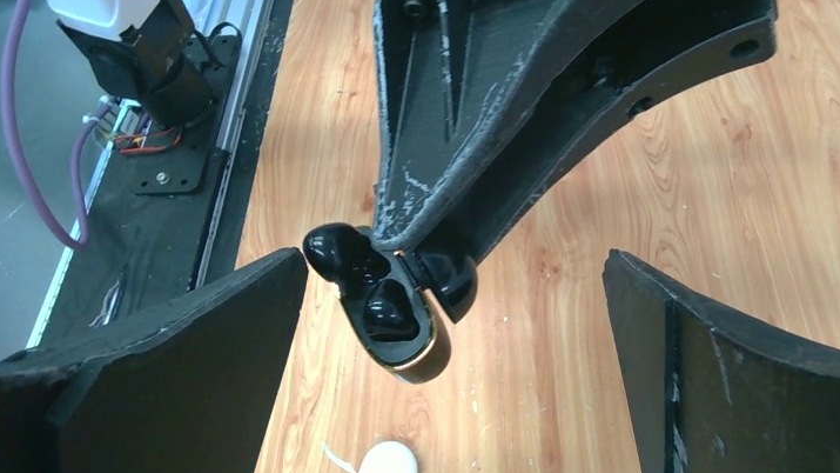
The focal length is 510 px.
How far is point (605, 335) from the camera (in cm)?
39.3
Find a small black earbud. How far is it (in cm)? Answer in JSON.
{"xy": [390, 325], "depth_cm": 13.8}
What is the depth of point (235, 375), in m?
0.105
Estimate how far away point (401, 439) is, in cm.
37.0
